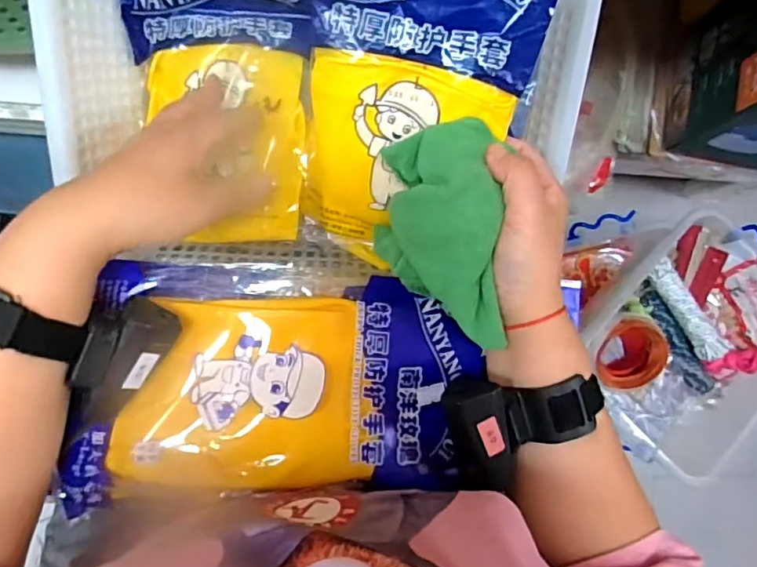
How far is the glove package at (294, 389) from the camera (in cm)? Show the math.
Endpoints: (66, 425), (452, 449)
Actual span ≈ 25.5 cm
Apparent span = √((452 − 66)² + (449 − 425)²) = 387 px
Focal length ≈ 560 px
Depth = focal length × actual span / apparent span = 560 × 25.5 / 387 = 36.9 cm
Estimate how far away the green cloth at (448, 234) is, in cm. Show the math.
Endpoints: (479, 119), (483, 350)
Actual span ≈ 13.9 cm
Apparent span = √((483 − 479)² + (350 − 119)²) = 231 px
Depth = focal length × actual span / apparent span = 560 × 13.9 / 231 = 33.7 cm
